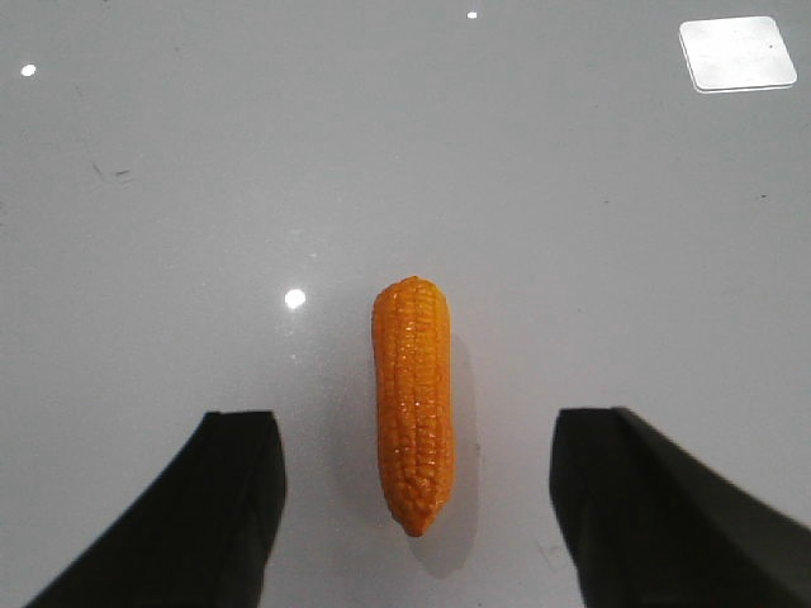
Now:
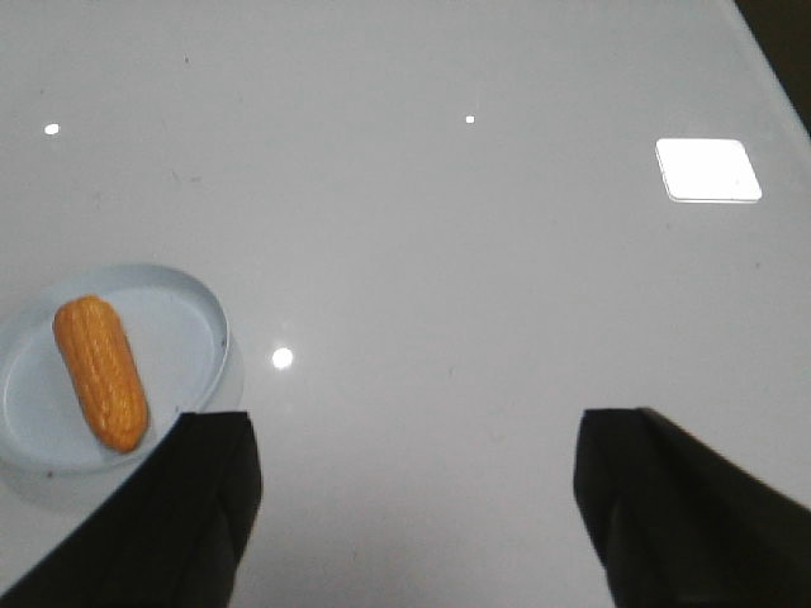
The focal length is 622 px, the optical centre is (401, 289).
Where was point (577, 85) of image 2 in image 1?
out of view
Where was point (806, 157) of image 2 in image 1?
out of view
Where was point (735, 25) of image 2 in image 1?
out of view
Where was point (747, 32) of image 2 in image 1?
out of view
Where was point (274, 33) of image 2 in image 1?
out of view
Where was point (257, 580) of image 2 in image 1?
out of view
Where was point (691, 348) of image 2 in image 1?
[808, 384]
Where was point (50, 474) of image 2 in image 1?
out of view
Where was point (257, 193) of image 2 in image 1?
[204, 191]
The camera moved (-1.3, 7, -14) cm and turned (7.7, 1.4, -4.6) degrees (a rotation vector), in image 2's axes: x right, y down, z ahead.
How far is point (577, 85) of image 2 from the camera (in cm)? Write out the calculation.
In image 1: out of view, so can't triangulate
Estimated depth ≈ 68.8 cm
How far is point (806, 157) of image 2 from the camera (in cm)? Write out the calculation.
In image 1: out of view, so can't triangulate
Estimated depth ≈ 60.5 cm
